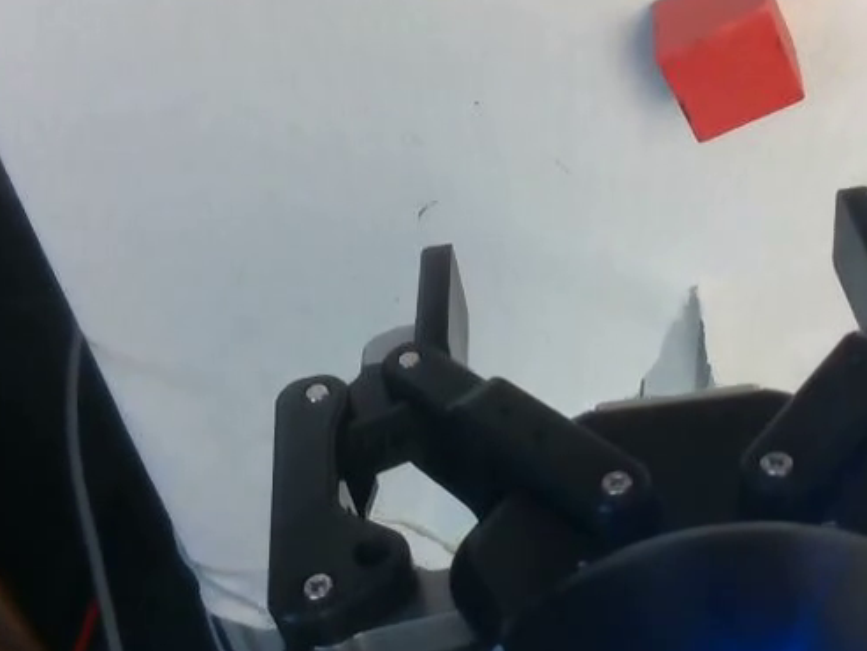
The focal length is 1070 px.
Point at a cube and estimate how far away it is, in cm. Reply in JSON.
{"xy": [727, 69], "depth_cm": 45.2}
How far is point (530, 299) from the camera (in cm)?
62.0
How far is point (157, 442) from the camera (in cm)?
73.6
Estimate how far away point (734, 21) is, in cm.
43.9
